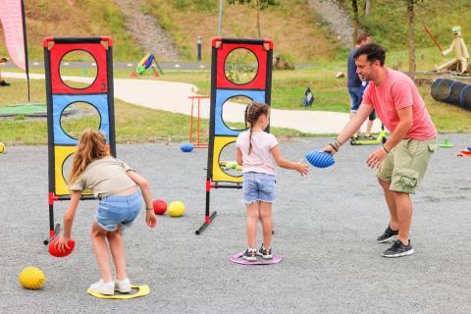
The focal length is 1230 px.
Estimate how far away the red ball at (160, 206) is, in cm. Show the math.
Edges: (160, 198), (160, 215)
Real span ≈ 16.5 cm
Span in the image = 215 − 198 = 17 px
Distance from the camera = focal length × real span / span in the image = 1230 × 16.5 / 17 = 1193.8 cm
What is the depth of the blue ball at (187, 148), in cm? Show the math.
Edges: (179, 147), (194, 147)
Real span ≈ 22.5 cm
Span in the image = 194 − 179 = 15 px
Distance from the camera = focal length × real span / span in the image = 1230 × 22.5 / 15 = 1845.0 cm
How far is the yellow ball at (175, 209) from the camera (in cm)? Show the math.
Edges: (167, 209), (185, 209)
Real span ≈ 18.1 cm
Span in the image = 185 − 167 = 18 px
Distance from the camera = focal length × real span / span in the image = 1230 × 18.1 / 18 = 1236.8 cm
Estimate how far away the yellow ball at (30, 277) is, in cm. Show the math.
Edges: (18, 277), (45, 277)
Real span ≈ 19.2 cm
Span in the image = 45 − 18 = 27 px
Distance from the camera = focal length × real span / span in the image = 1230 × 19.2 / 27 = 874.7 cm
